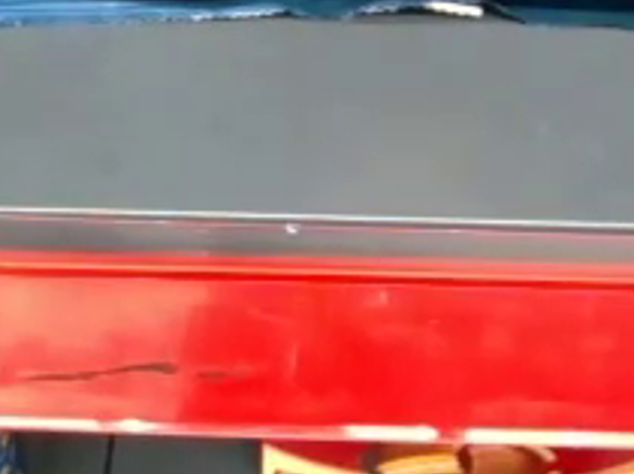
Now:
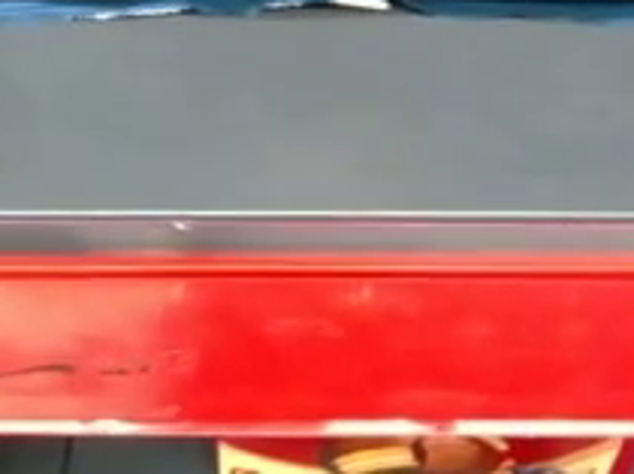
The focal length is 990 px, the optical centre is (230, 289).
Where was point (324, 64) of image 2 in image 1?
[422, 70]
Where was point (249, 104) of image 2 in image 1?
[348, 108]
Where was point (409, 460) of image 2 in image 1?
[454, 468]
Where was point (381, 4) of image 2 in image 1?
[477, 11]
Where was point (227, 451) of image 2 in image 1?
[272, 453]
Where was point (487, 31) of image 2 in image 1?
[584, 41]
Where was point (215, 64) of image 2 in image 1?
[313, 68]
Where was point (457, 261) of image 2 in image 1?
[564, 271]
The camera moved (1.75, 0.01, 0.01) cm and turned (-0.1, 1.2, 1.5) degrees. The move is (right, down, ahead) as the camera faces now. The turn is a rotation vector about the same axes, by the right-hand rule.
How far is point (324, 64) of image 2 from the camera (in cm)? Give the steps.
Same point in image 1: (422, 70)
Lens distortion: small
With the camera's turn undone = (422, 70) rotated by (0.1, -1.2, -1.5) degrees = (395, 64)
Shift in x = 395 − 324 = 71 px
Pixels from centre = 395 − 230 = 165 px
Depth = (focal length × move right − pixels from centre × move ahead) / shift = (990 × 1.75 − 165 × 0.01) / 71 = (1732.5 − 1.65) / 71 = 1730.85 / 71 = 24.4 cm
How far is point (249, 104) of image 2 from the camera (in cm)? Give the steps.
Same point in image 1: (348, 108)
Lens distortion: small
With the camera's turn undone = (348, 108) rotated by (0.1, -1.2, -1.5) degrees = (322, 104)
Shift in x = 322 − 249 = 73 px
Pixels from centre = 322 − 230 = 92 px
Depth = (focal length × move right − pixels from centre × move ahead) / shift = (990 × 1.75 − 92 × 0.01) / 73 = (1732.5 − 0.92) / 73 = 1731.58 / 73 = 23.7 cm
